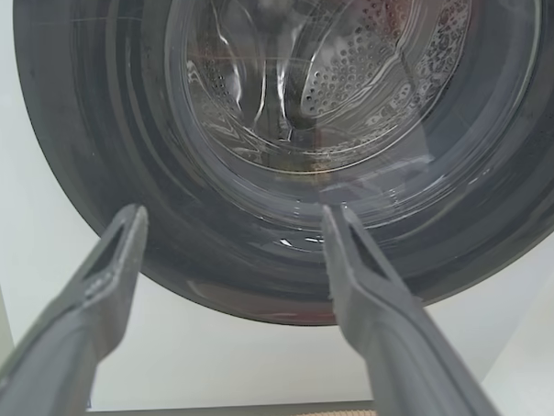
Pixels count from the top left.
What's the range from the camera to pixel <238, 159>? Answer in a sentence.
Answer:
From the viewpoint of this photo, pixel <238, 159> is 39.2cm away.
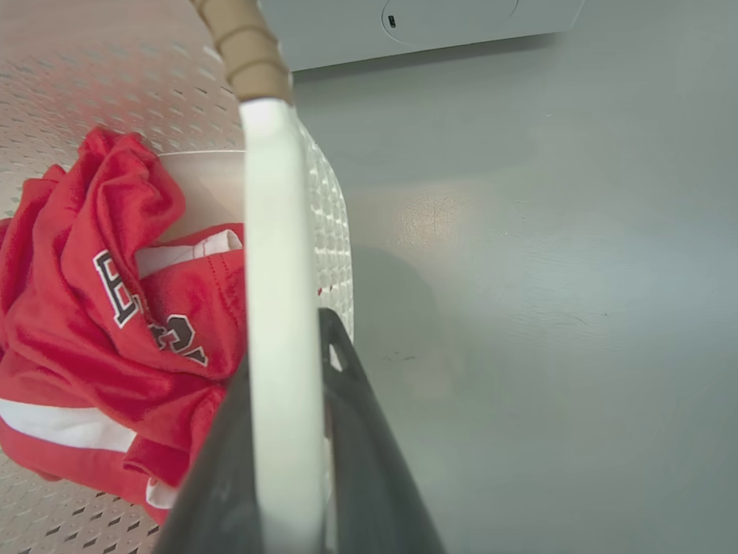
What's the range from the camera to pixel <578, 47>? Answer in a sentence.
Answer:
From the viewpoint of this photo, pixel <578, 47> is 39.3cm away.
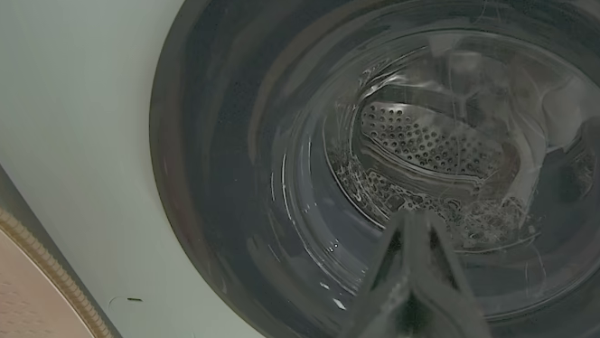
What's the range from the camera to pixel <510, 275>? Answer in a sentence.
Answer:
From the viewpoint of this photo, pixel <510, 275> is 39.4cm away.
